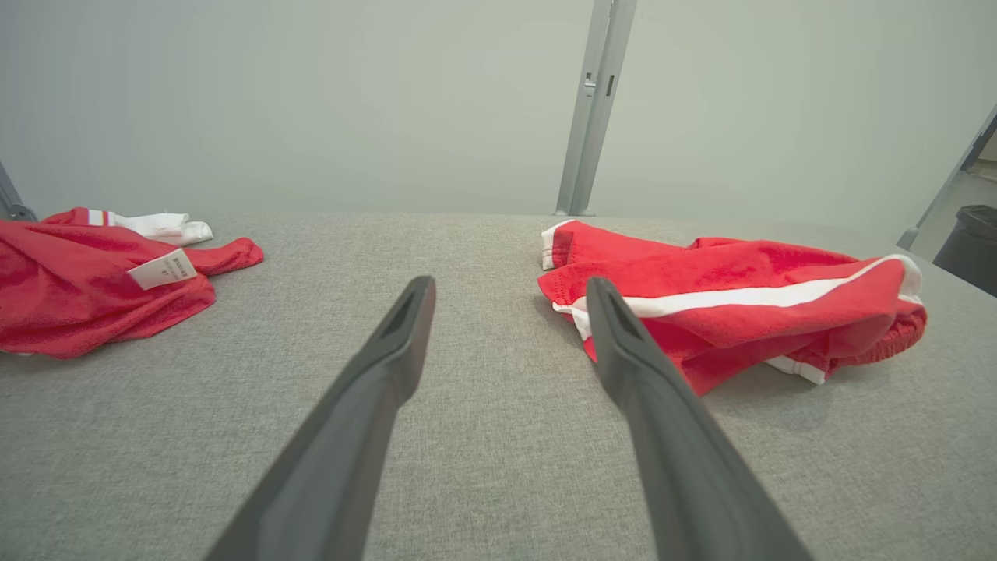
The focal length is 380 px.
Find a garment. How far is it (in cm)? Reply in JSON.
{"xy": [801, 308], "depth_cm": 19.8}
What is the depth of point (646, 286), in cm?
25.6
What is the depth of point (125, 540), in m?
0.146
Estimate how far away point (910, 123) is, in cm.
79.9
